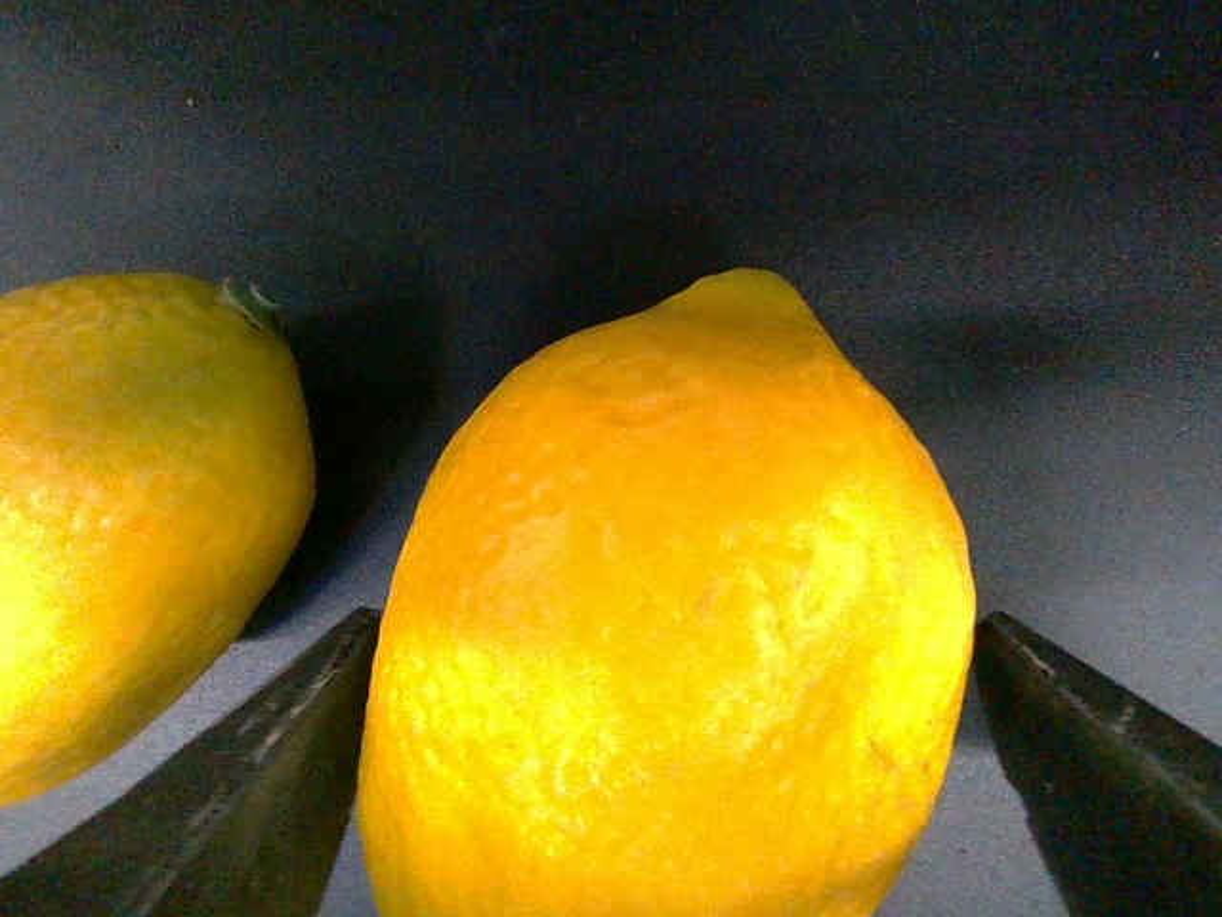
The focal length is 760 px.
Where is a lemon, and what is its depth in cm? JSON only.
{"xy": [676, 644], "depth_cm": 6.4}
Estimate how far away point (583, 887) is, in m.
0.06
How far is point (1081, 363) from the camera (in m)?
0.11
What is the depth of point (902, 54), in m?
0.11
